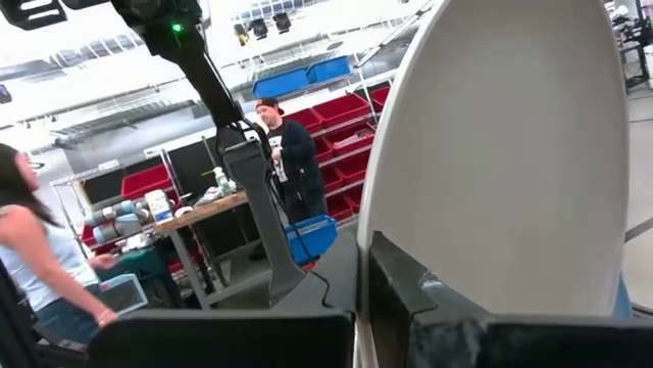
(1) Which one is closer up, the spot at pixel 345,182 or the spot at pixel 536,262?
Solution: spot at pixel 536,262
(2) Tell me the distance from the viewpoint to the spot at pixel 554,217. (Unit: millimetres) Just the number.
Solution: 175
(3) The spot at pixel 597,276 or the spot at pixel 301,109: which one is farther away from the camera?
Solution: spot at pixel 301,109
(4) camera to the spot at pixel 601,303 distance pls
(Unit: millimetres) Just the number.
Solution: 179
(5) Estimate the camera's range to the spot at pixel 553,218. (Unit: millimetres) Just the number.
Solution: 175
